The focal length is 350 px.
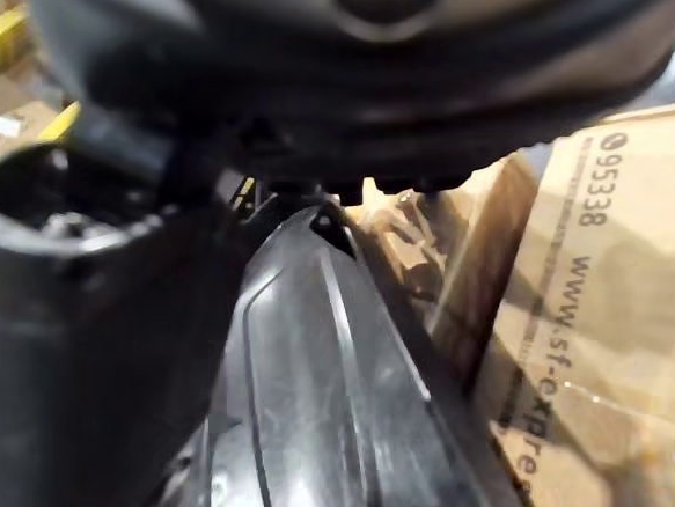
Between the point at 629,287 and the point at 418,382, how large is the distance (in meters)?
0.076

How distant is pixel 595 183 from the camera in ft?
0.418

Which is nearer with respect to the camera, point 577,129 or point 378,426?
point 577,129

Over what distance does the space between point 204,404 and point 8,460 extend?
28 millimetres

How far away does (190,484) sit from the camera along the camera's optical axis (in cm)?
10.4

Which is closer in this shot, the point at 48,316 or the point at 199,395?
the point at 48,316

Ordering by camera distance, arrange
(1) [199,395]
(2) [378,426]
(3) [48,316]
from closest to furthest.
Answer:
(3) [48,316]
(1) [199,395]
(2) [378,426]

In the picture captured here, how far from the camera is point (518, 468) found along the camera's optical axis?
0.100 m

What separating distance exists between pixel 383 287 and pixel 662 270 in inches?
3.30

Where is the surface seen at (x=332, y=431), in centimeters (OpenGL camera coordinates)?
(-0.1, -4.6, -9.0)

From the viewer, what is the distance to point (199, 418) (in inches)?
2.59

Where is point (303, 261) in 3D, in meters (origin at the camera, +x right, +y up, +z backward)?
(-0.012, -0.003, -0.124)

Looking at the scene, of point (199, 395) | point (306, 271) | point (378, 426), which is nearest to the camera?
point (199, 395)

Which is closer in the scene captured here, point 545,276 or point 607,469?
point 607,469

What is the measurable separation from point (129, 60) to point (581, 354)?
13.0 cm

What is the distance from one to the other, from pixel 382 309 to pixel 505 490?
48mm

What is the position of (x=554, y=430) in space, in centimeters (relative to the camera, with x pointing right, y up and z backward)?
(6.3, -5.1, -9.9)

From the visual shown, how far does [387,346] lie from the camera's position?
9.1 centimetres

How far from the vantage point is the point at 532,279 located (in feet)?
0.410

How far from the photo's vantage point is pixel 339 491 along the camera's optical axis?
0.084 metres

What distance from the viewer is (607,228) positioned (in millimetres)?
117

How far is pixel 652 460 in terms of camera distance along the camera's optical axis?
8.3 centimetres

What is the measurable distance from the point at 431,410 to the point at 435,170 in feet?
0.178
